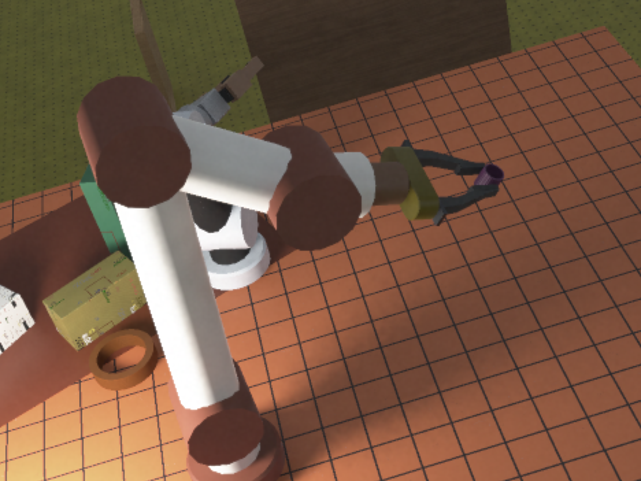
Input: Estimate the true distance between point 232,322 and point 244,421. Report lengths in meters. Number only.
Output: 0.35
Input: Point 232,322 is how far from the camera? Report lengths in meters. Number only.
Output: 1.69
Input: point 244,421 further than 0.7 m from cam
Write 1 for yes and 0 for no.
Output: 1
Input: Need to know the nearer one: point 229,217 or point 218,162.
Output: point 218,162
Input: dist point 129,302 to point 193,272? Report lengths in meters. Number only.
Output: 0.54
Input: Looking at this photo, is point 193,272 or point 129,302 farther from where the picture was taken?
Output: point 129,302
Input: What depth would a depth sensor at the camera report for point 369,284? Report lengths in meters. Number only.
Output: 1.69
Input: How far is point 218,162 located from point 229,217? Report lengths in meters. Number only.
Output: 0.54
